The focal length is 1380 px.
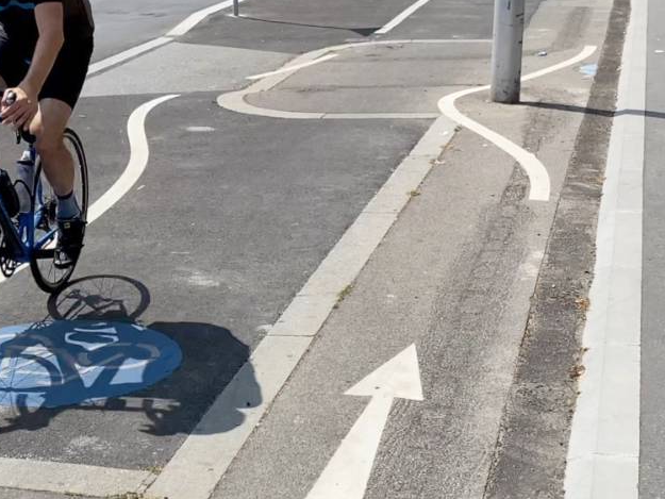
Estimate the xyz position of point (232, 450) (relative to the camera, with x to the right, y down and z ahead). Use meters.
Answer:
(-0.32, 0.65, 4.47)

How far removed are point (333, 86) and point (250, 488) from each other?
8.56m

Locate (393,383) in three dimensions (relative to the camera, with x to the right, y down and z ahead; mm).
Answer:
(219, 488, 5057)

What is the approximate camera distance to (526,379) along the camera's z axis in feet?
16.8

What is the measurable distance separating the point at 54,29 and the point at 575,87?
25.3 feet

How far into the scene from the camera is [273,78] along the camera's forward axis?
13.3m

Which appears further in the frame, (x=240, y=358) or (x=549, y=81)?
(x=549, y=81)

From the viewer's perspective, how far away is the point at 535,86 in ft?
39.7

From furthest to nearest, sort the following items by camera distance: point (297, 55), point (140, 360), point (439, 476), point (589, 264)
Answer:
point (297, 55), point (589, 264), point (140, 360), point (439, 476)

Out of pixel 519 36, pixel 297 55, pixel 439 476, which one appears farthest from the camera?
pixel 297 55

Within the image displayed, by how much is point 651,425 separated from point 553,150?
15.8 ft

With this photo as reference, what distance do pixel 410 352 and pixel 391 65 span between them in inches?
353

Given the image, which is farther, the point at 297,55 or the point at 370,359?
the point at 297,55

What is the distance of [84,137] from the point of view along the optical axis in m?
9.88

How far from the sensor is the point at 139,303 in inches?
237

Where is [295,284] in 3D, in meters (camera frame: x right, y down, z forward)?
(-0.17, 0.16, 6.28)

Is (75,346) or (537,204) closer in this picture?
(75,346)

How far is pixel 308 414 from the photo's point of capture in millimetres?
4766

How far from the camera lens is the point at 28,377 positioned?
512 centimetres

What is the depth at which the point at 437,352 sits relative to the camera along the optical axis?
5.39m

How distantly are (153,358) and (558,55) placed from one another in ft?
33.0

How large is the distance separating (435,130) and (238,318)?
176 inches

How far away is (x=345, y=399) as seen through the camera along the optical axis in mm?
4900
